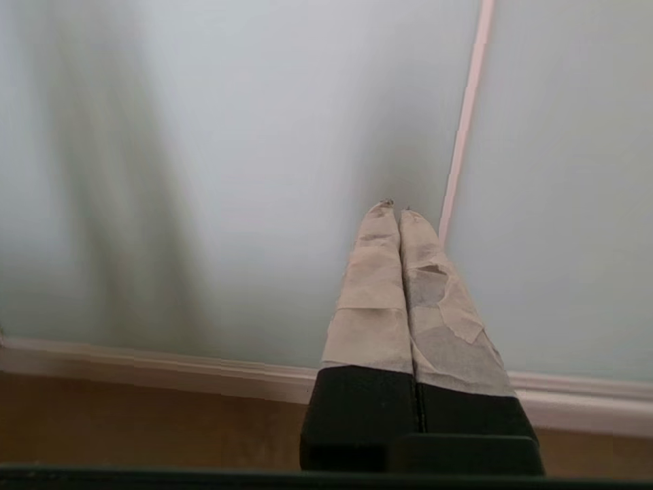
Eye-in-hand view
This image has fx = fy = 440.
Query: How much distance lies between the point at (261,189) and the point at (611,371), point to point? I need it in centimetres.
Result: ~66.0 centimetres
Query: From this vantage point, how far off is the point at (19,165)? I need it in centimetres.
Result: ~64.8 centimetres
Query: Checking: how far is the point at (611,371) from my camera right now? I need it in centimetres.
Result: ~72.0 centimetres
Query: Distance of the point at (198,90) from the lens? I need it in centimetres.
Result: ~54.6 centimetres
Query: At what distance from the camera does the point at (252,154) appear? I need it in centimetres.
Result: ~58.4 centimetres
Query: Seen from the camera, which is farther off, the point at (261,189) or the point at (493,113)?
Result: the point at (261,189)
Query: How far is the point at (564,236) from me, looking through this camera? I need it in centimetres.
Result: ~59.1 centimetres
